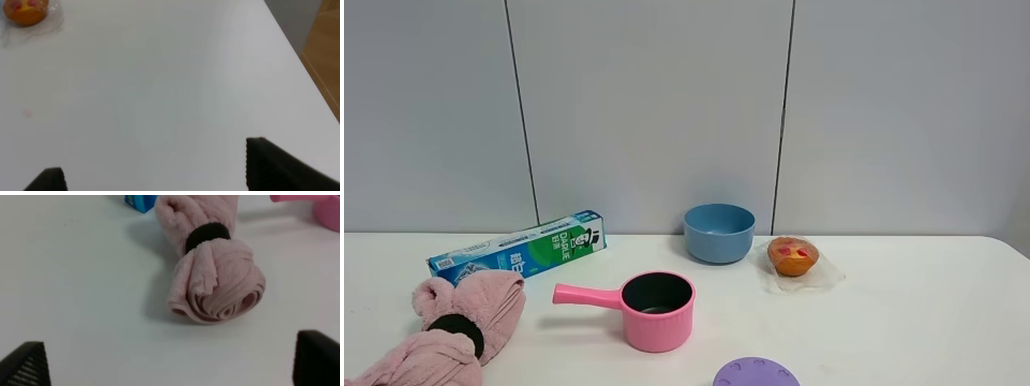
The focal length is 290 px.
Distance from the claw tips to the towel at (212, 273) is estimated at 18.4 centimeters.
